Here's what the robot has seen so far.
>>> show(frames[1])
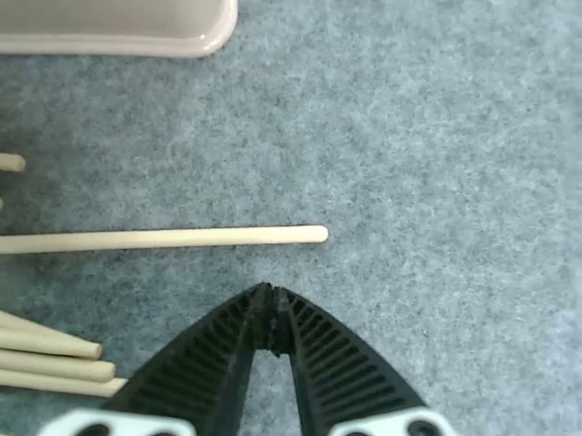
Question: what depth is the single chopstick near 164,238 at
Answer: 13.5 centimeters

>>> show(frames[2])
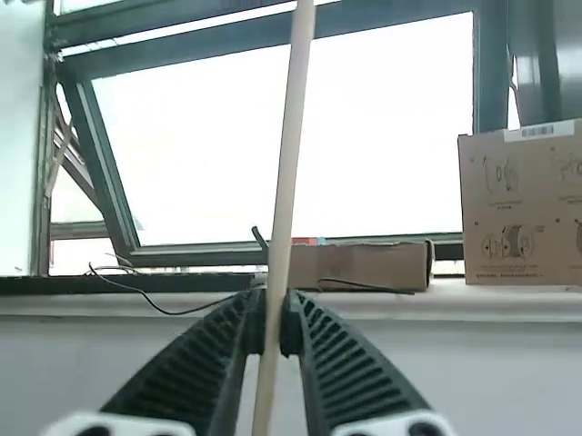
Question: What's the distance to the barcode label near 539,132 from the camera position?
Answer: 46.0 centimeters

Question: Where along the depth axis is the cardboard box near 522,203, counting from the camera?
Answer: 46.4 centimeters

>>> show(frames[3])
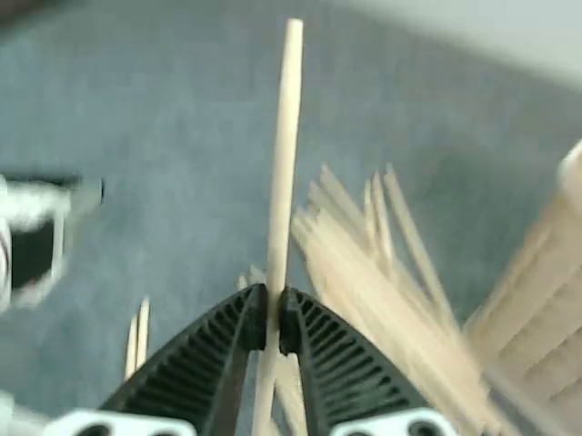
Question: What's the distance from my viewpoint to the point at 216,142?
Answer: 38.7 centimeters

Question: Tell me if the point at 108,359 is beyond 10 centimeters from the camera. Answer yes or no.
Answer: yes

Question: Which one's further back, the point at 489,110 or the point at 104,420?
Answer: the point at 489,110

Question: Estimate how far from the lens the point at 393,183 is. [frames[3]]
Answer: 34.7 centimeters

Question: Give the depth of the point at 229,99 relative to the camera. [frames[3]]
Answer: 42.3 centimeters

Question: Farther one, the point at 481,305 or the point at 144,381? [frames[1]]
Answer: the point at 481,305

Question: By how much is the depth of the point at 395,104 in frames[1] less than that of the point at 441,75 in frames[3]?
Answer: 27.5 centimeters

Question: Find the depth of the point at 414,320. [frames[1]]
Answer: 14.0 centimeters

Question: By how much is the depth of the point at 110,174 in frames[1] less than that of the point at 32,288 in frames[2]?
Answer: 44.2 centimeters

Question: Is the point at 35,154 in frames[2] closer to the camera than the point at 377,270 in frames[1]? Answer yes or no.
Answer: no

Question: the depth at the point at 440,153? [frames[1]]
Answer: 15.0 centimeters

